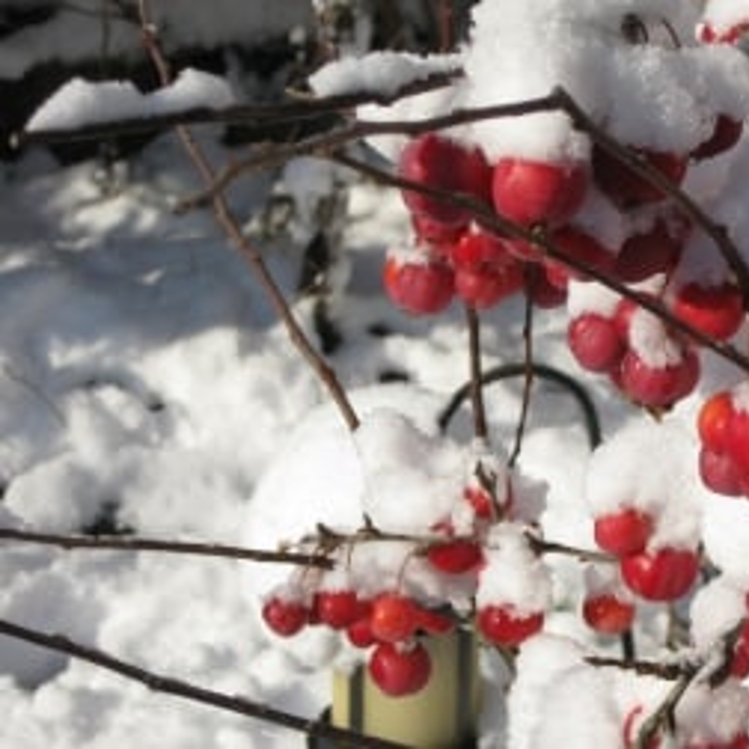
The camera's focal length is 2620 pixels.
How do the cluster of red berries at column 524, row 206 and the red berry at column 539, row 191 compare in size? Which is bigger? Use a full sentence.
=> Taking the cluster of red berries at column 524, row 206 and the red berry at column 539, row 191 at their real sizes, the bigger is the cluster of red berries.
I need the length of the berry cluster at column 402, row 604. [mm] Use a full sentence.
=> The span of the berry cluster at column 402, row 604 along its longest direction is 107 mm.
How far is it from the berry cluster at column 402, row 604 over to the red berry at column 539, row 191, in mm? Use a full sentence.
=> Going straight from the berry cluster at column 402, row 604 to the red berry at column 539, row 191 covers 355 mm.
